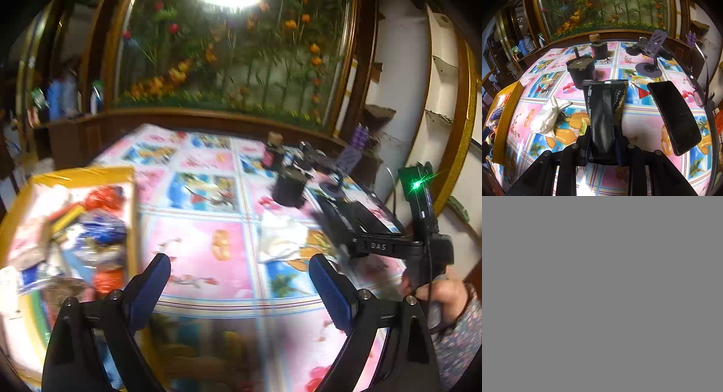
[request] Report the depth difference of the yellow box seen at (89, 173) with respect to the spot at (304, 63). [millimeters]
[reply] -843
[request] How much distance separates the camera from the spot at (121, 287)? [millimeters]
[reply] 127
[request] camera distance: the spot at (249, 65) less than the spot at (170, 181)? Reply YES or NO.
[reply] NO
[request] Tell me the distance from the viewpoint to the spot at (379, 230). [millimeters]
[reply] 319
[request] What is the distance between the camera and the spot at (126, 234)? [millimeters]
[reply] 161
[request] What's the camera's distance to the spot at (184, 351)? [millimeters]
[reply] 121
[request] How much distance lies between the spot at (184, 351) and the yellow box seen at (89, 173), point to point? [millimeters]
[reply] 307
